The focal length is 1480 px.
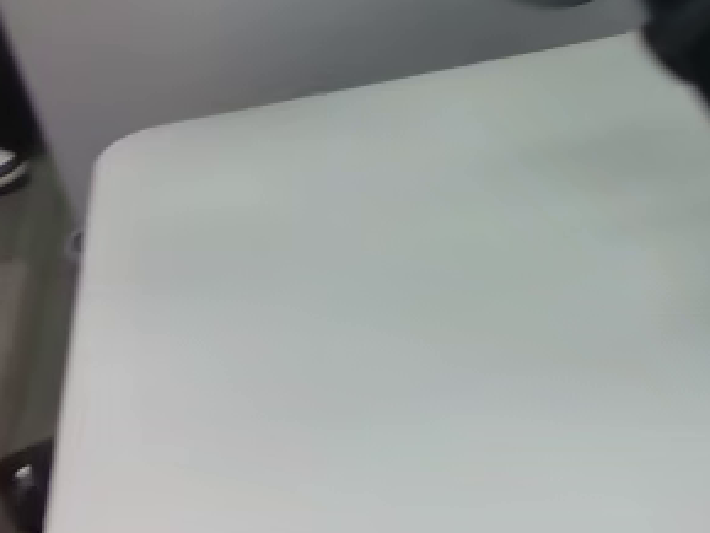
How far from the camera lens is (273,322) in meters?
0.58

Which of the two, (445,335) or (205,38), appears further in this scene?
(205,38)

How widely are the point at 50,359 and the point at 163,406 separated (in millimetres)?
1261

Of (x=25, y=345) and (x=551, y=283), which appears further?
(x=25, y=345)

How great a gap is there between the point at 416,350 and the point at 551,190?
0.11 metres

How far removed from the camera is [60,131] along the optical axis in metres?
0.82

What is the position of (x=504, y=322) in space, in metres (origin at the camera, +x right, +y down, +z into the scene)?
(0.056, 0.021, 0.556)

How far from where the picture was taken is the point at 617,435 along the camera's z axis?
494 millimetres

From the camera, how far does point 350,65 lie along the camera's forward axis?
791 millimetres

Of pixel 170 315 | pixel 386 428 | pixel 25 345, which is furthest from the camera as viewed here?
pixel 25 345

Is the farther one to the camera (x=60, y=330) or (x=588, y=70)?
(x=60, y=330)

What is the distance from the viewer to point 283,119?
0.72 meters

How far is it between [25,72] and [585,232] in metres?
0.35

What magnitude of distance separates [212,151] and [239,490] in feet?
0.78

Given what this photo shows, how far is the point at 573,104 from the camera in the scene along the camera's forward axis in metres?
0.68

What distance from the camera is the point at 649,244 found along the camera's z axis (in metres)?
0.58

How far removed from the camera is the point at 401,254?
60.6 centimetres

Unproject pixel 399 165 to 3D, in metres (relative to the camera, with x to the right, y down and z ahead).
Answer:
(0.020, -0.045, 0.663)

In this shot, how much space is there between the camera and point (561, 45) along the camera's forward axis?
0.78 metres

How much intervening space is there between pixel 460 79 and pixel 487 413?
25.1 cm

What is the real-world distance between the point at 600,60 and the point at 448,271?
0.18 meters

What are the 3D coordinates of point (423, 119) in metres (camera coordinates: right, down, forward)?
(0.032, -0.069, 0.695)

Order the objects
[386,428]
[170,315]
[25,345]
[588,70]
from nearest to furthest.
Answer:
[386,428] → [170,315] → [588,70] → [25,345]
